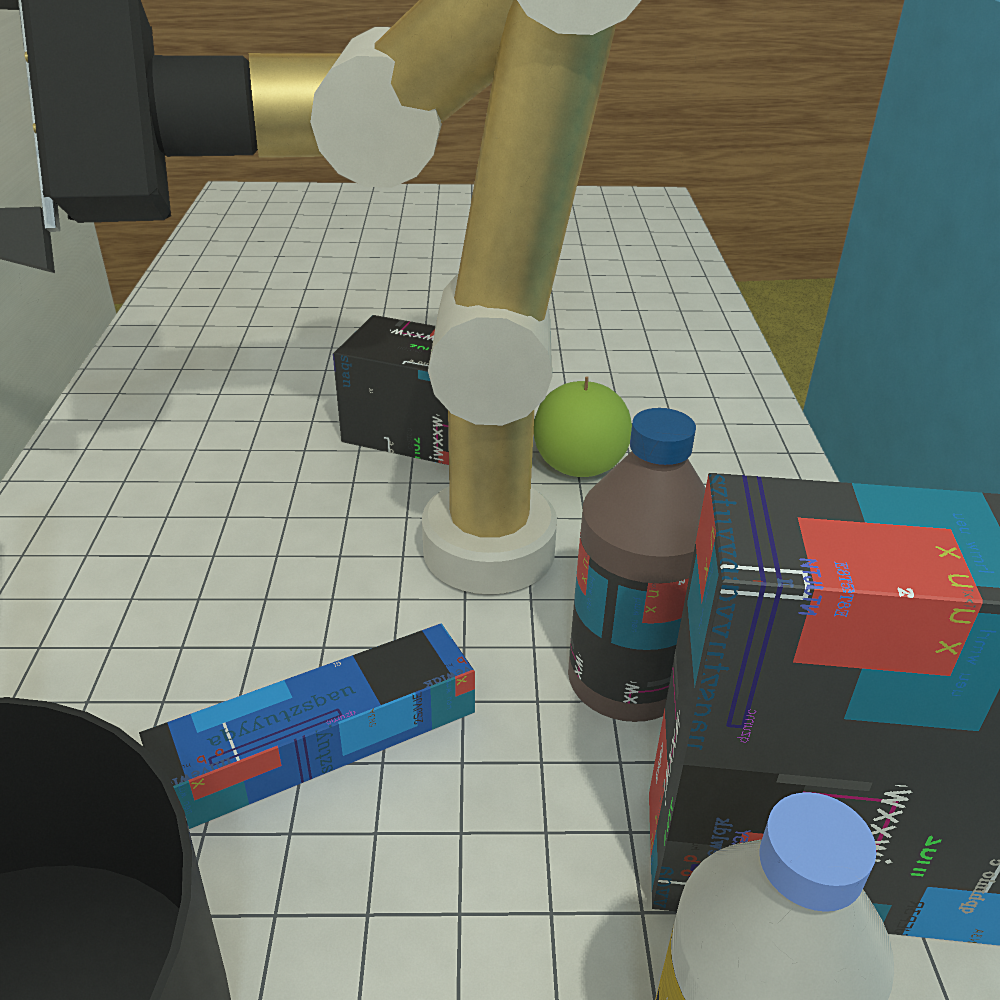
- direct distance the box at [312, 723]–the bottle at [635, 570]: 7.0 inches
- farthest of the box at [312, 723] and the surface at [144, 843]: The box at [312, 723]
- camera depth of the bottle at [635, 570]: 18.1 inches
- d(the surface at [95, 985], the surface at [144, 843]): 2.3 inches
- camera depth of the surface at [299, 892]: 17.3 inches
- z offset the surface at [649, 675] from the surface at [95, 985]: 4.0 inches
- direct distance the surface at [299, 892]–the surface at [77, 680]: 7.7 inches
